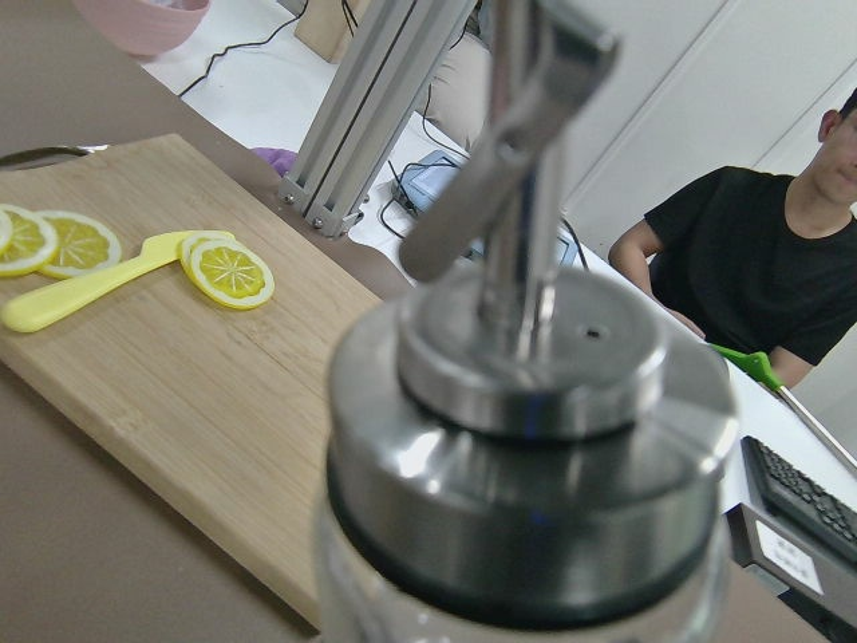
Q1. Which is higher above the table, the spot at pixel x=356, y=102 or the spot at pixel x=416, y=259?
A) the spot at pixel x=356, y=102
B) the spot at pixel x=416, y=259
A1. B) the spot at pixel x=416, y=259

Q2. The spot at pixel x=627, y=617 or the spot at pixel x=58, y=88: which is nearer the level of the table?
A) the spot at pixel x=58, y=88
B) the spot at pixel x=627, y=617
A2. A) the spot at pixel x=58, y=88

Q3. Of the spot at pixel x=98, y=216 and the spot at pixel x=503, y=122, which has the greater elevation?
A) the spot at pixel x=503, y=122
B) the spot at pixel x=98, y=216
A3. A) the spot at pixel x=503, y=122

